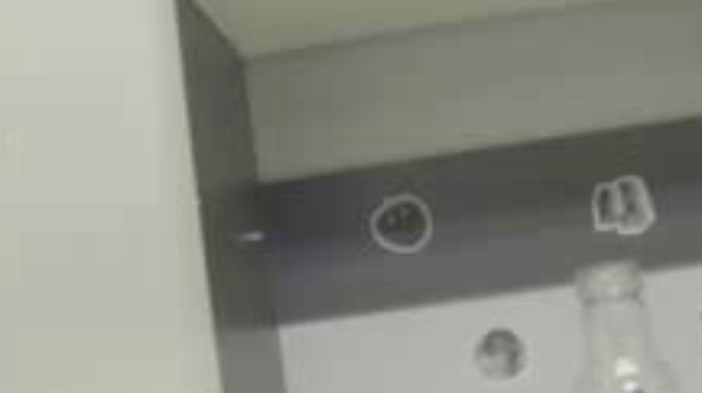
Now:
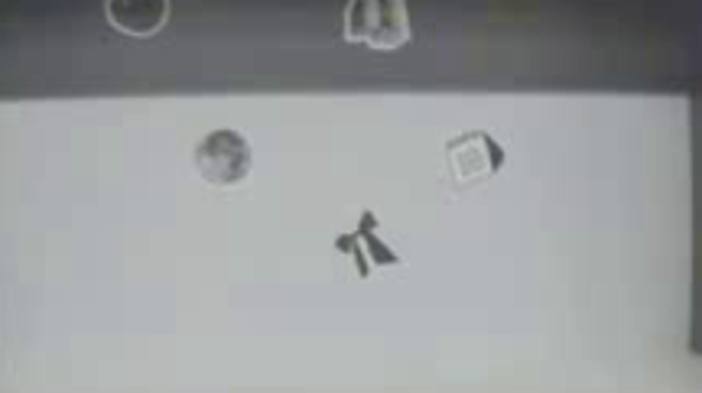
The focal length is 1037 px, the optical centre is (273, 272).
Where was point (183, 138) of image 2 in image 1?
[461, 340]
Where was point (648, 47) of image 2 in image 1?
out of view
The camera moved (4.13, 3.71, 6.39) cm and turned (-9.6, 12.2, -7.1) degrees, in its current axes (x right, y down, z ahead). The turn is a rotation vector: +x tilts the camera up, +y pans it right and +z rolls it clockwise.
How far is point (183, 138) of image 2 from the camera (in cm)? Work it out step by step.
Match in image 1: (461, 340)
Lens distortion: too large to triangulate
Depth ≈ 72.1 cm
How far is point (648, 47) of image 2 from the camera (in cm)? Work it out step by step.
Match in image 1: out of view, so can't triangulate
Depth ≈ 71.6 cm
